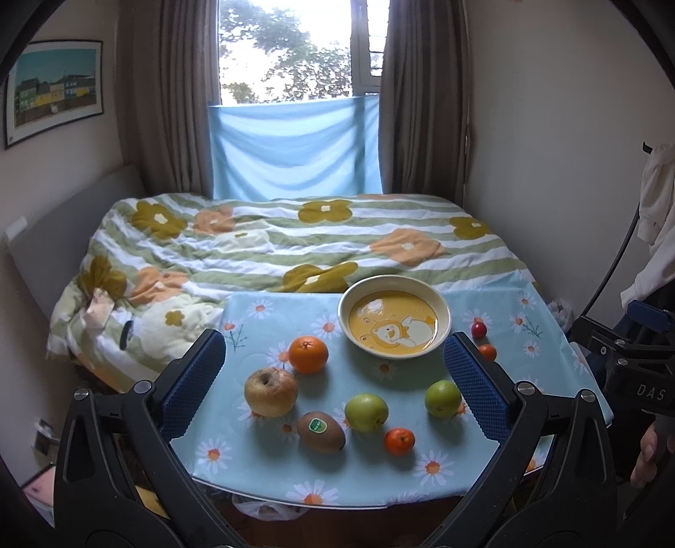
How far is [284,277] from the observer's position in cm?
87.9

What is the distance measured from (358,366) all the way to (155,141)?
1.67 metres

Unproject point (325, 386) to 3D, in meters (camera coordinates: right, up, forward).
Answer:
(-0.016, -0.191, 0.353)

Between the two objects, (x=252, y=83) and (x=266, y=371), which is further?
(x=252, y=83)

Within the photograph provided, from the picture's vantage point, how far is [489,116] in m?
1.08

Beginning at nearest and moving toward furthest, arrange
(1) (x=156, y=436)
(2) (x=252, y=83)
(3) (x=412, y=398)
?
(1) (x=156, y=436)
(3) (x=412, y=398)
(2) (x=252, y=83)

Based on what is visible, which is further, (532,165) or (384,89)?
(384,89)

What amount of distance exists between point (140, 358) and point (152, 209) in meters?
0.83

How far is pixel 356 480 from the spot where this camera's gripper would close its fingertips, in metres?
0.26

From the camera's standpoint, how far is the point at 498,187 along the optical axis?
115.1 cm

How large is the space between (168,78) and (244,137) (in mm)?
660

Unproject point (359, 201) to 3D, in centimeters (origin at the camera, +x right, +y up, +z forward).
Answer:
(12.2, 29.3, 132.6)

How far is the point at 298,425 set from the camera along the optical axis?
10.89 inches

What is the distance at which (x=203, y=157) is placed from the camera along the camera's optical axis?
1411mm

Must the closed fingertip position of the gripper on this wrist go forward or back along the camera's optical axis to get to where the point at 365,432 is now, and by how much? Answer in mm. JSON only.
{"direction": "forward", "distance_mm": 139}

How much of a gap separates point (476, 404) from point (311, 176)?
5.530 feet

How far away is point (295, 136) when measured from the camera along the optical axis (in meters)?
1.50

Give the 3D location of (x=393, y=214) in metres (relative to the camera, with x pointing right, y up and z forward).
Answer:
(0.279, 0.207, 1.225)

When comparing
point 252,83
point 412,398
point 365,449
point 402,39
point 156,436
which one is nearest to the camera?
point 156,436

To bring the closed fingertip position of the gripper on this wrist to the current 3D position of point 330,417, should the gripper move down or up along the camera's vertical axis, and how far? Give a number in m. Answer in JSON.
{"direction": "down", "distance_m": 0.169}

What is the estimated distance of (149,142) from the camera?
3.878ft

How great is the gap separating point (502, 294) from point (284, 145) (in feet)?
4.85

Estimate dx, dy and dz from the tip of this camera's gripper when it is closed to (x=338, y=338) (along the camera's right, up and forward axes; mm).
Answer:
(5, -103, 301)

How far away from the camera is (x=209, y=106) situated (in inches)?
50.99

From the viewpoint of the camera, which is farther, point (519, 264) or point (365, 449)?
point (519, 264)

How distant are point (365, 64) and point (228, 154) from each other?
1.06m

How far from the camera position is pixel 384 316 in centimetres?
46.1
